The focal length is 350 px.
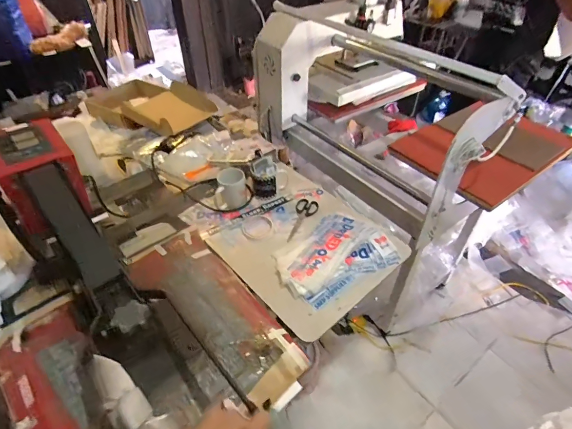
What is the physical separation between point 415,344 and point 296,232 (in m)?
0.867

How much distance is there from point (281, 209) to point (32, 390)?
683 millimetres

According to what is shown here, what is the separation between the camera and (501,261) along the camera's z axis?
1832mm

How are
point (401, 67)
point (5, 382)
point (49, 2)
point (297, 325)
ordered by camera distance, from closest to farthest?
point (5, 382) < point (297, 325) < point (401, 67) < point (49, 2)

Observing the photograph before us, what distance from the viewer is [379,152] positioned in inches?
55.59

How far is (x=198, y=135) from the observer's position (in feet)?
4.048

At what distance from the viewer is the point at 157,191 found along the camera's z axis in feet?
3.862

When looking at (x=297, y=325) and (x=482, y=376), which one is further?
(x=482, y=376)

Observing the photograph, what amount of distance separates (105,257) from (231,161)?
56.7 cm

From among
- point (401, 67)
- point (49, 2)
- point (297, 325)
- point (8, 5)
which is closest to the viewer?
point (297, 325)

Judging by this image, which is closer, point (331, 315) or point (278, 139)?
point (331, 315)

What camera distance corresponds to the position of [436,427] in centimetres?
127.4

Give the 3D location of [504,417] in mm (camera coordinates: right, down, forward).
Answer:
(795, 737, 1268)

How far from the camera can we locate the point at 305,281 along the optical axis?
0.831 metres

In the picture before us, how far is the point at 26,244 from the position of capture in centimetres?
70.4

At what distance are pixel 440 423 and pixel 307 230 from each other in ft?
3.082

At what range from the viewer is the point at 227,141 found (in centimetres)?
124.1

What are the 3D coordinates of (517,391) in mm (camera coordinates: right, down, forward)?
(880, 673, 1328)

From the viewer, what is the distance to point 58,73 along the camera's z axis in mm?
2208

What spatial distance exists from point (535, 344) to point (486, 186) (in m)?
0.721

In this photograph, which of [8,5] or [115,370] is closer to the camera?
[115,370]

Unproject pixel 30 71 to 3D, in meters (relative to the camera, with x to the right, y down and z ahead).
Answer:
(-1.478, -0.827, 2.022)

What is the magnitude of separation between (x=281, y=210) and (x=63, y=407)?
2.203ft
